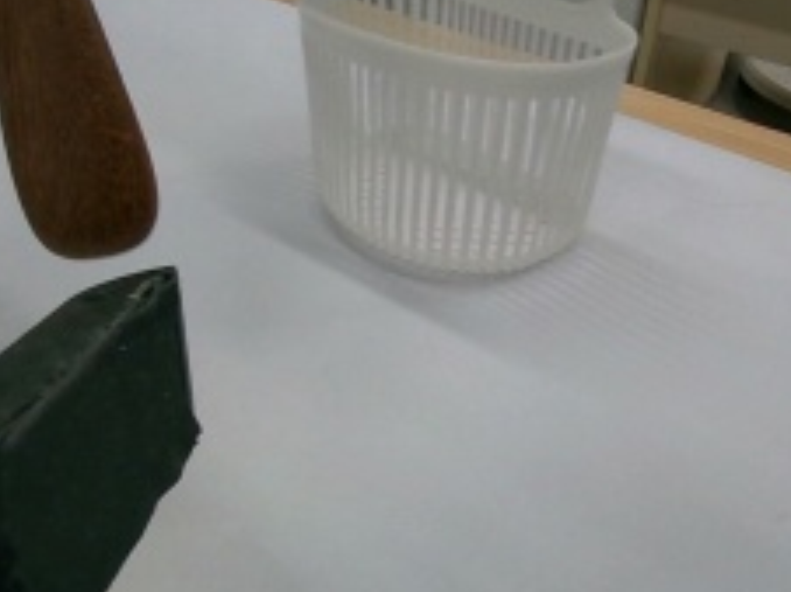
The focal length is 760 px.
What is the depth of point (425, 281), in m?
0.309
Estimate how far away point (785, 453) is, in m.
0.246
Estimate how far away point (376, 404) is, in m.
0.253
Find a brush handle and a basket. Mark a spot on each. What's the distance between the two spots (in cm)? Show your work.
Brush handle: pixel (50, 61), depth ≈ 16.4 cm
Basket: pixel (467, 120), depth ≈ 26.8 cm
Offset across the image ≈ 9.2 cm
Depth offset = 26.8 - 16.4 = 10.4 cm
Straight-line distance = √(offset across the image² + depth offset²) = √(9.2² + 10.4²) = 13.9 cm
